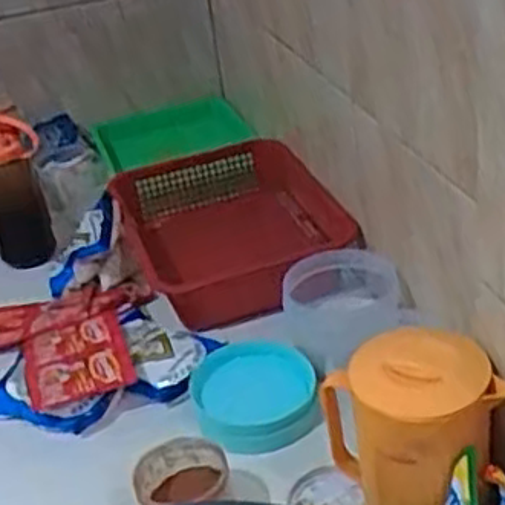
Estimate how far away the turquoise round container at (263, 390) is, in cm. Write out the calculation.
Edge pixels: (190, 396), (317, 396)
Actual size ~ 13.6 cm
Apparent size = 317 - 190 = 127 px
Focal length ~ 910 px
Distance from the camera = focal length * actual size / apparent size = 910 * 13.6 / 127 = 97.4 cm
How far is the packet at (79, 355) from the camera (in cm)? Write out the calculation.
Edge pixels: (24, 377), (127, 344)
Actual size ~ 12.2 cm
Apparent size = sqrt((127 - 24)**2 + (377 - 344)**2) = 108 px
Distance from the camera = focal length * actual size / apparent size = 910 * 12.2 / 108 = 102.8 cm
